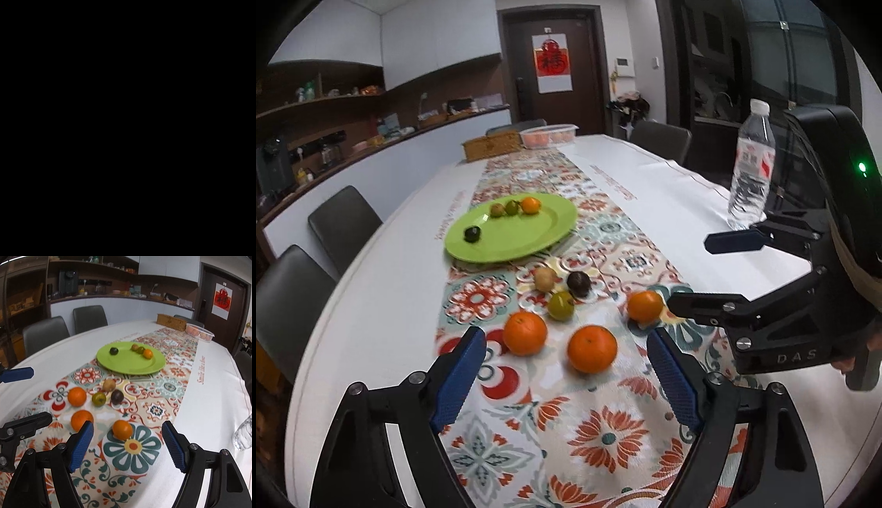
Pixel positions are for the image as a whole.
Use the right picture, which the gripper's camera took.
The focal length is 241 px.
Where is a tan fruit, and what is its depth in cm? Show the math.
Pixel: (545, 278)
Endpoints: (543, 292), (546, 266)
Size in pixels = √((546 - 543)² + (292 - 266)²) = 26 px
Physical size ≈ 2.7 cm
Depth = focal length × physical size / size in pixels = 241 × 2.7 / 26 = 25.0 cm
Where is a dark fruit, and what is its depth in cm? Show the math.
Pixel: (579, 283)
Endpoints: (577, 271), (579, 298)
Size in pixels = √((579 - 577)² + (298 - 271)²) = 27 px
Physical size ≈ 3.0 cm
Depth = focal length × physical size / size in pixels = 241 × 3.0 / 27 = 26.8 cm
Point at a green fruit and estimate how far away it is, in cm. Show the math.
Pixel: (560, 305)
Endpoints: (555, 293), (565, 321)
Size in pixels = √((565 - 555)² + (321 - 293)²) = 30 px
Physical size ≈ 2.9 cm
Depth = focal length × physical size / size in pixels = 241 × 2.9 / 30 = 23.3 cm
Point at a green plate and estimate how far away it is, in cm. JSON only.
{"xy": [530, 235], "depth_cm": 36.4}
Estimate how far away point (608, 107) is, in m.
1.949
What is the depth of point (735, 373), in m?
0.159
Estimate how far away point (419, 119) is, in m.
1.560
